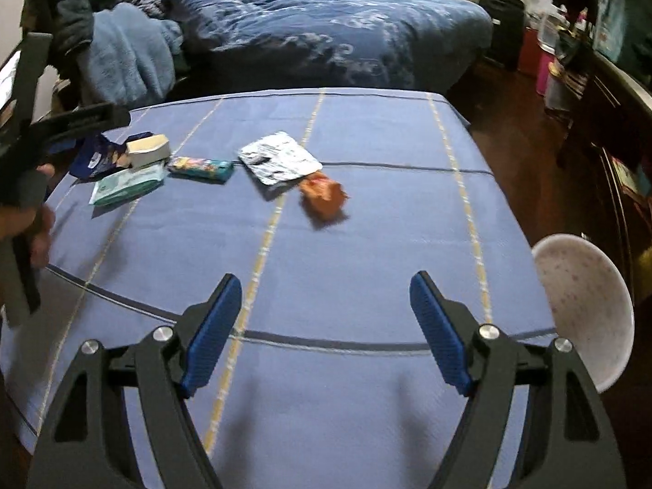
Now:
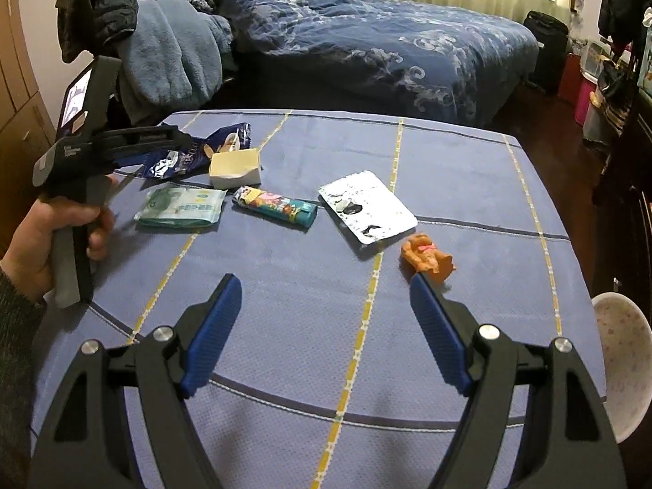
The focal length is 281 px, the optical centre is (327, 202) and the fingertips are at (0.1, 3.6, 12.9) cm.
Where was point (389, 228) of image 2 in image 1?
[292, 172]
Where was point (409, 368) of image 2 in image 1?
[305, 287]
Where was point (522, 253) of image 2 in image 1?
[433, 185]
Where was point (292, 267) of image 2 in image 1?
[208, 212]
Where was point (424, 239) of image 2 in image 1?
[319, 174]
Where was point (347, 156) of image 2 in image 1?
[270, 123]
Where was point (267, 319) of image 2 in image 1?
[182, 252]
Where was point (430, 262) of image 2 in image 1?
[322, 192]
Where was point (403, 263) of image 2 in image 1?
[303, 199]
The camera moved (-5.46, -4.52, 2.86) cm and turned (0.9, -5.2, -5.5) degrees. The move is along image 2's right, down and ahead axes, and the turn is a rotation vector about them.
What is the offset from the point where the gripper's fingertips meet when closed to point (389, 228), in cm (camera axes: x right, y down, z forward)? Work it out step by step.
In image 1: (292, 172)
Lens distortion: small
Without the rotation = (292, 172) rotated by (-0.9, 5.2, 5.5) degrees = (320, 175)
Disparity in x = 320 - 389 = -69 px
Pixels from centre = 320 - 327 = -7 px
Depth = (focal length × move right - pixels from centre × move ahead) / disparity = (281 × (-5.46) - (-7) × 2.86) / (-69) = (-1534.26 - (-20.02)) / (-69) = -1514.24 / (-69) = 21.9 cm
Right of the camera = (x - centre x) × depth / focal length = (389 - 327) × 21.9 / 281 = 4.8 cm
Down from the camera = (y - centre y) × depth / focal length = (228 - 202) × 21.9 / 281 = 2.0 cm
Offset = (right, down, depth) - fingertips = (4.8, 2.0, 21.9) - (0.1, 3.6, 12.9) = (4.7, -1.6, 9.0) cm
Between the fingers? no
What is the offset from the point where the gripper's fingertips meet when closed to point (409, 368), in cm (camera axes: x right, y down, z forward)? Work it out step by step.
In image 1: (305, 287)
Lens distortion: too large to triangulate
Depth ≈ 14.5 cm
Right of the camera ≈ 5.0 cm
Down from the camera ≈ 10.1 cm
Offset = (right, down, depth) - fingertips = (5.0, 10.1, 14.5) - (0.1, 3.6, 12.9) = (4.9, 6.5, 1.6) cm
Between the fingers? no
